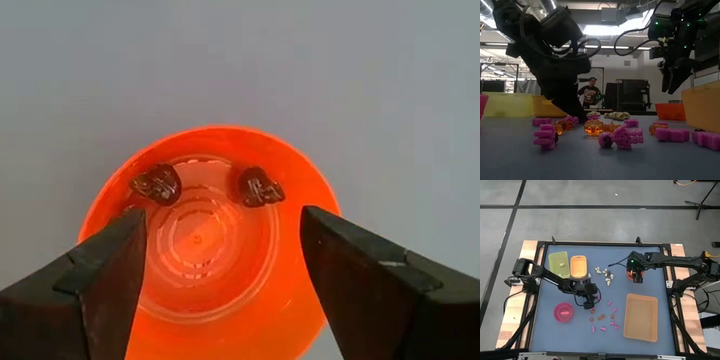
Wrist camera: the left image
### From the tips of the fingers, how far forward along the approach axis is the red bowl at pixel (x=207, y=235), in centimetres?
6.7 centimetres

